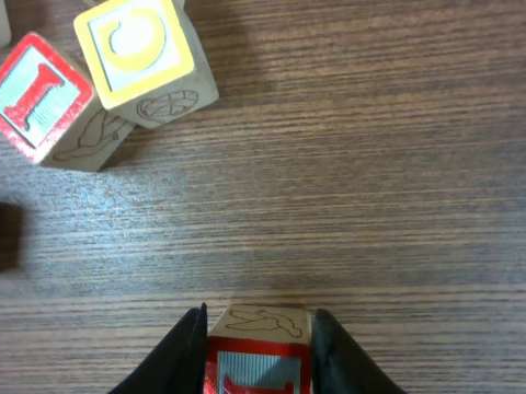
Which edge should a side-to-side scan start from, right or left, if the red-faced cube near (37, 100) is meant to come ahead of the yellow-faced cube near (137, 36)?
left
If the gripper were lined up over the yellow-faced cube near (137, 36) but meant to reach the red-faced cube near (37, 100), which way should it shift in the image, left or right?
left
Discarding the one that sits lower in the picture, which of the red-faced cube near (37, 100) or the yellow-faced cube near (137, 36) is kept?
the yellow-faced cube
